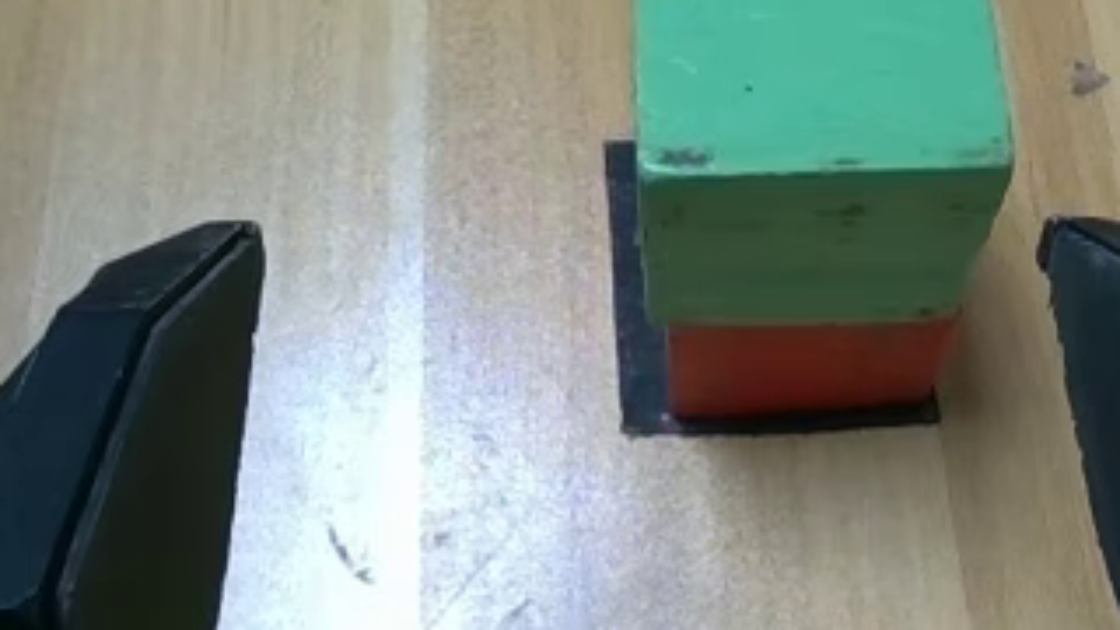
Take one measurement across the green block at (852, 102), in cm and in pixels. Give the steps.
True size ≈ 4.1 cm
Endpoints: (637, 111), (1007, 97)
Apparent size = √((1007 − 637)² + (111 − 97)²) = 370 px
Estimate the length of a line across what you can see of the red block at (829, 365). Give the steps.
True size ≈ 3.9 cm
Endpoints: (668, 374), (944, 360)
Apparent size = √((944 − 668)² + (374 − 360)²) = 276 px
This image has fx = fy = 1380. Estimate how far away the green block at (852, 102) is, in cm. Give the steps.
Distance from the camera = focal length × true size ÷ apparent size = 1380 × 4.1 ÷ 370 = 15.3 cm
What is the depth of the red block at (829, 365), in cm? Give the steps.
Distance from the camera = focal length × true size ÷ apparent size = 1380 × 3.9 ÷ 276 = 19.5 cm
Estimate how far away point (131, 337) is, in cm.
10.0
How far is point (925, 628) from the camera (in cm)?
19.6
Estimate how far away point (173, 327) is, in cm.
10.4
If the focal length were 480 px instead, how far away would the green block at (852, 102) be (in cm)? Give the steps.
Distance from the camera = focal length × true size ÷ apparent size = 480 × 4.1 ÷ 370 = 5.3 cm
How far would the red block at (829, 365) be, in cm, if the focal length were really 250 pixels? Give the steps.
Distance from the camera = focal length × true size ÷ apparent size = 250 × 3.9 ÷ 276 = 3.5 cm
